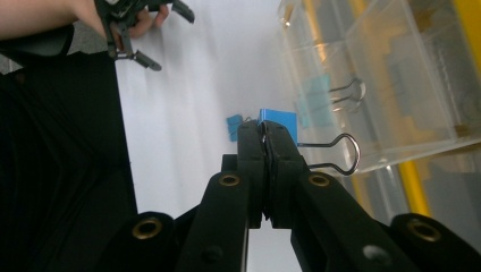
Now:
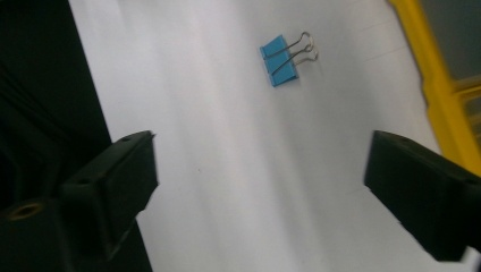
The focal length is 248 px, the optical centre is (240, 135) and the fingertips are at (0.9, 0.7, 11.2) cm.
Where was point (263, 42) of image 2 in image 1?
[229, 115]
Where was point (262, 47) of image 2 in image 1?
[227, 118]
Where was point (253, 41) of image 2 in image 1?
[223, 113]
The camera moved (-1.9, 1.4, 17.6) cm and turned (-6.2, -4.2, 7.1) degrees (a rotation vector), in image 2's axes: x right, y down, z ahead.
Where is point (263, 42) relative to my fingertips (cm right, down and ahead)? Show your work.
In image 1: (229, 115)
Lens distortion: small
Without the rotation = (229, 115) rotated by (6.2, 4.2, -7.1) degrees = (243, 88)
Parallax in y = 88 − 42 = 46 px
Pixels from centre = 88 − 135 = -47 px
Depth = (focal length × move down − pixels from centre × move ahead) ÷ parallax = (248 × 1.4 − (-47) × 17.6) ÷ 46 = (347.2 − (-827.2)) ÷ 46 = 1174.4 ÷ 46 = 25.5 cm
Right of the camera = (x − centre x) × depth ÷ focal length = (263 − 240) × 25.5 ÷ 248 = 2.4 cm
Down from the camera = (y − centre y) × depth ÷ focal length = (42 − 135) × 25.5 ÷ 248 = -9.6 cm
From the fingertips = (right, down, depth) − fingertips = (2.4, -9.6, 25.5) − (0.9, 0.7, 11.2) = (1.5, -10.3, 14.3) cm
Would closing now pinch that exact spot? no
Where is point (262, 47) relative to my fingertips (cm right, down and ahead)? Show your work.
In image 1: (227, 118)
Lens distortion: small
Without the rotation = (227, 118) rotated by (6.2, 4.2, -7.1) degrees = (241, 91)
Parallax in y = 91 − 47 = 44 px
Pixels from centre = 91 − 135 = -44 px
Depth = (focal length × move down − pixels from centre × move ahead) ÷ parallax = (248 × 1.4 − (-44) × 17.6) ÷ 44 = (347.2 − (-774.4)) ÷ 44 = 1121.6 ÷ 44 = 25.5 cm
Right of the camera = (x − centre x) × depth ÷ focal length = (262 − 240) × 25.5 ÷ 248 = 2.3 cm
Down from the camera = (y − centre y) × depth ÷ focal length = (47 − 135) × 25.5 ÷ 248 = -9.0 cm
From the fingertips = (right, down, depth) − fingertips = (2.3, -9.0, 25.5) − (0.9, 0.7, 11.2) = (1.4, -9.7, 14.3) cm
Would closing now pinch that exact spot? no
